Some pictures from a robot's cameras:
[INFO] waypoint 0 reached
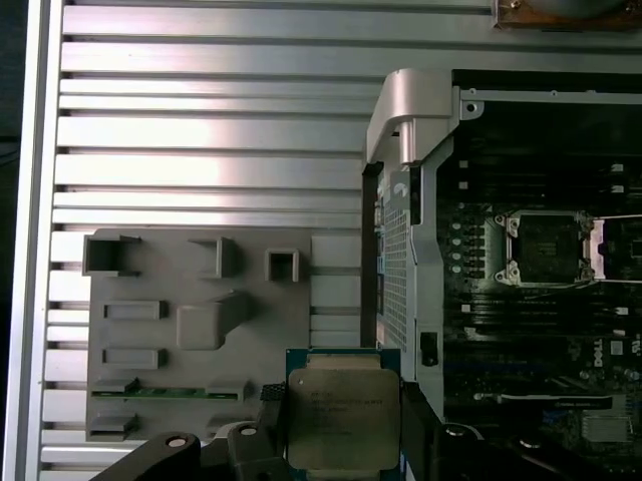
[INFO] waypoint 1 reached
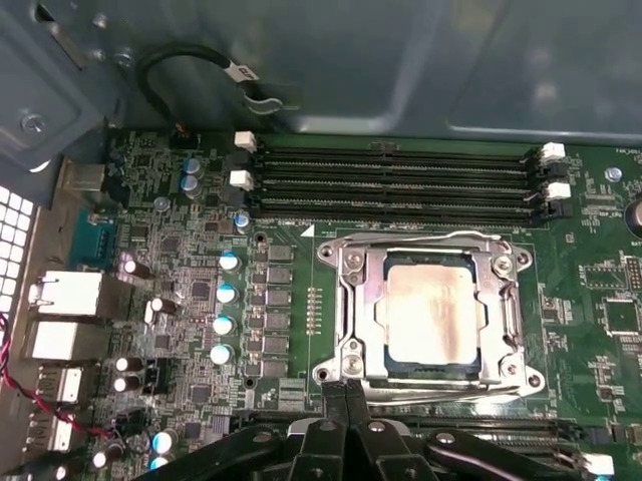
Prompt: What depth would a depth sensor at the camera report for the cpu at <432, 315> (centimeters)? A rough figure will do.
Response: 17 cm

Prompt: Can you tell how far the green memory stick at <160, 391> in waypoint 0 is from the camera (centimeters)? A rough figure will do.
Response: 38 cm

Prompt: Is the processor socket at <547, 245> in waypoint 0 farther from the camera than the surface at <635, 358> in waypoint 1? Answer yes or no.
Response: Yes

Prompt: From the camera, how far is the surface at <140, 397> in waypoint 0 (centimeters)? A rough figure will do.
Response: 37 cm

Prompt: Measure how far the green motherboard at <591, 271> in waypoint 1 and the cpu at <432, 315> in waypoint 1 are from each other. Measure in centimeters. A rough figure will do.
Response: 8 cm

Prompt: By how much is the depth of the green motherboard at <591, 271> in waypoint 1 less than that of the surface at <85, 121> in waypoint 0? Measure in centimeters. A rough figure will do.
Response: 22 cm

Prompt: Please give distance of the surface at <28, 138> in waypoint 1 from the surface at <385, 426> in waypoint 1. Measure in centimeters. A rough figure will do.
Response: 15 cm

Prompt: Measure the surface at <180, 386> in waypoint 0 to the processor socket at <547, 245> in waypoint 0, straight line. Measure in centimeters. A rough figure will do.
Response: 38 cm

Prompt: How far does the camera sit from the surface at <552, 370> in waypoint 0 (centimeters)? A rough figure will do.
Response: 38 cm

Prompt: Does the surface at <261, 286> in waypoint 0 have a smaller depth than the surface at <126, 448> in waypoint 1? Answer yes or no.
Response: No

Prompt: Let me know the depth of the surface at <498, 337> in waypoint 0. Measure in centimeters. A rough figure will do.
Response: 38 cm

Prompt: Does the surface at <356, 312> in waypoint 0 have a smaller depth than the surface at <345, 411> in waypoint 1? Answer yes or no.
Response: No

